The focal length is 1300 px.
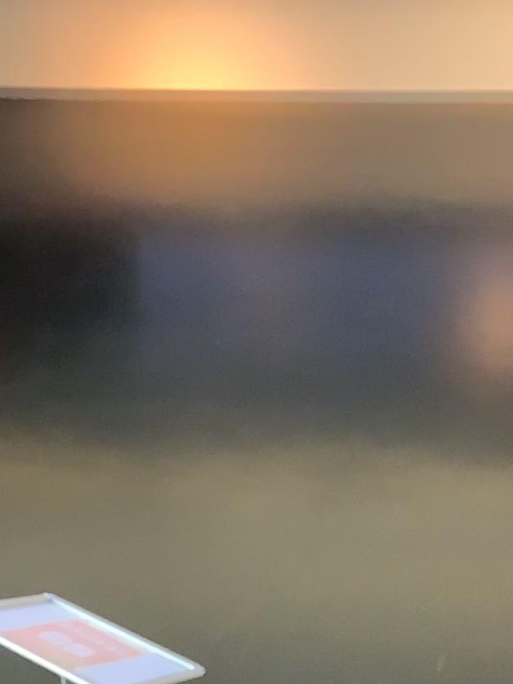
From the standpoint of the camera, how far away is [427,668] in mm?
3918

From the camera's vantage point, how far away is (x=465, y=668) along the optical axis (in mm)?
3916

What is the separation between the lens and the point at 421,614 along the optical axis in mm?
4147

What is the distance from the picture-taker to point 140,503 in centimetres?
472

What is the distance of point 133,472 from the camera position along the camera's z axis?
16.2 feet

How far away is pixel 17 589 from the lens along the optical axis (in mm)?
4230
